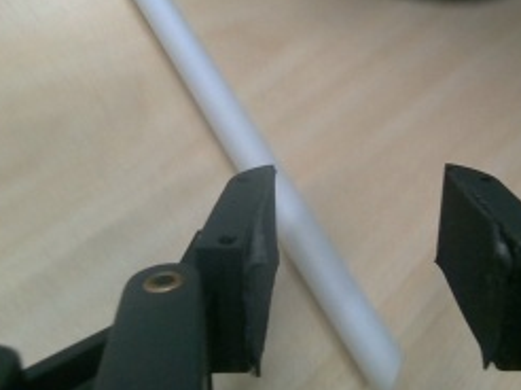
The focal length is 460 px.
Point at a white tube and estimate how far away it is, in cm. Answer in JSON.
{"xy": [350, 314], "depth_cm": 13.1}
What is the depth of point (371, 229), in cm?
14.9
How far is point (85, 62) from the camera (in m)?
0.156
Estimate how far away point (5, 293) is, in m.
0.115
